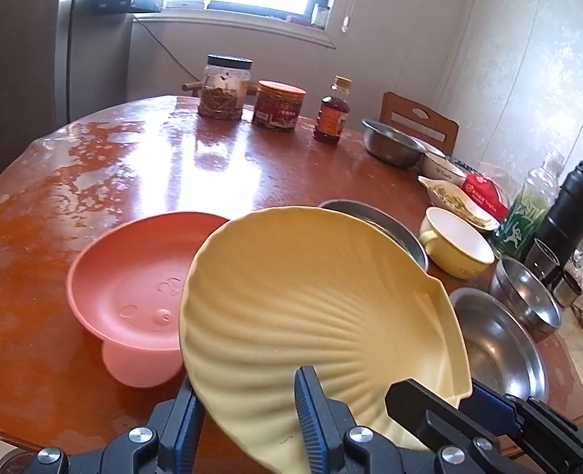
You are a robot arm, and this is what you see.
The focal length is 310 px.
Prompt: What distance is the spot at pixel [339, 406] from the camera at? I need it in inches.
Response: ~3.5 in

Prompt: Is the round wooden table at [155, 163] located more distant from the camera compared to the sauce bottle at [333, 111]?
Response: no

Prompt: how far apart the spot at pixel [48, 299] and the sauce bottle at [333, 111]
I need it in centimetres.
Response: ~60.8 cm

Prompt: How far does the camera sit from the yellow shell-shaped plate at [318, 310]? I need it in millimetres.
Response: ~160 mm

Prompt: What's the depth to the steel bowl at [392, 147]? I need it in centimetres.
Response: ~65.1 cm

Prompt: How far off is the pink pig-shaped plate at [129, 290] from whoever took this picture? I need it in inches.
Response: ~8.2 in

